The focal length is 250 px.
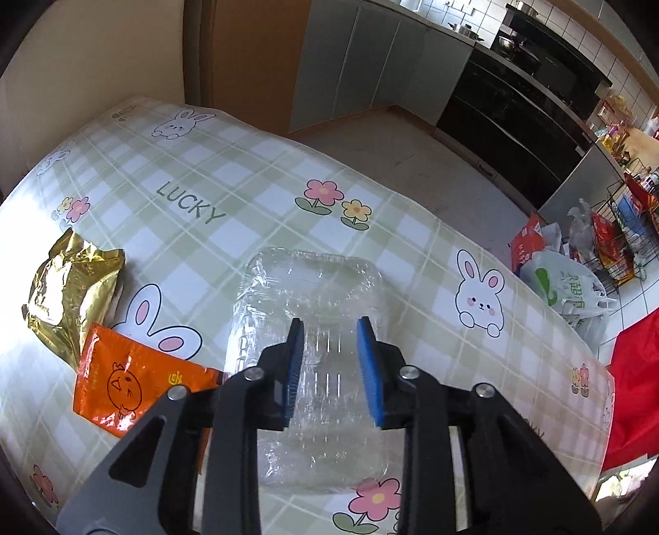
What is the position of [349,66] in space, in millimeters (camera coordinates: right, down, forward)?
(86, -899, 899)

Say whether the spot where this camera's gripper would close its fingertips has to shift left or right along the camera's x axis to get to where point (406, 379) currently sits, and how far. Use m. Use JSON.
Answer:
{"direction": "right", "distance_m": 0.024}

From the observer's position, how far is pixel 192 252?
192 mm

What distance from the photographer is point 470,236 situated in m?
1.049

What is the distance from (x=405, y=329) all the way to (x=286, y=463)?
136mm

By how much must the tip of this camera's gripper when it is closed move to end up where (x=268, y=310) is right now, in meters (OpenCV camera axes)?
(-0.042, -0.005, 0.037)

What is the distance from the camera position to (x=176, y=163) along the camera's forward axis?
24.4 cm

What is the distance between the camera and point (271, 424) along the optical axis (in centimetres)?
6.2

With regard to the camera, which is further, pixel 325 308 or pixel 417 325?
pixel 417 325

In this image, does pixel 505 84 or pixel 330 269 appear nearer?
pixel 330 269

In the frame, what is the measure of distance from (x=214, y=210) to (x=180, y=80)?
1.761 ft

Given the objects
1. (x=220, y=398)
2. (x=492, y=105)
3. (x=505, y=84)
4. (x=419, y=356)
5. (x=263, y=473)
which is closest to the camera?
(x=220, y=398)

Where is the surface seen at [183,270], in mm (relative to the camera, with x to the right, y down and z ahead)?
(-118, 6, 181)

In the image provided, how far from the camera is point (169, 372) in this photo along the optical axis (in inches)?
5.19

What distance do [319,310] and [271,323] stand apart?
3.3 centimetres

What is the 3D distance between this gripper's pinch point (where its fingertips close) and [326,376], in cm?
3.7

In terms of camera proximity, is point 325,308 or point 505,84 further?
point 505,84

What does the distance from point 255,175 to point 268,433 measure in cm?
23.9

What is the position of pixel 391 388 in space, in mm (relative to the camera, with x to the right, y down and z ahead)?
(20, 41, 74)

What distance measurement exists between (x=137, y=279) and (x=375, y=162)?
1.174m

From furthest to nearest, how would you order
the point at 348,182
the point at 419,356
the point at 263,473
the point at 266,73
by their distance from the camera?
the point at 266,73
the point at 348,182
the point at 419,356
the point at 263,473

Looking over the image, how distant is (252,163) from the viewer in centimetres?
26.4

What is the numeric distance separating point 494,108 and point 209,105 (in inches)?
60.12

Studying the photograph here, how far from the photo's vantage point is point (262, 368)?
0.260ft

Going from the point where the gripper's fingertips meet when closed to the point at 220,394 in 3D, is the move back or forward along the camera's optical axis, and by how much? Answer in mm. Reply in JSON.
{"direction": "back", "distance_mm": 65}

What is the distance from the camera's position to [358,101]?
1181 millimetres

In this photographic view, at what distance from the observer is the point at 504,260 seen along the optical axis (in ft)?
3.365
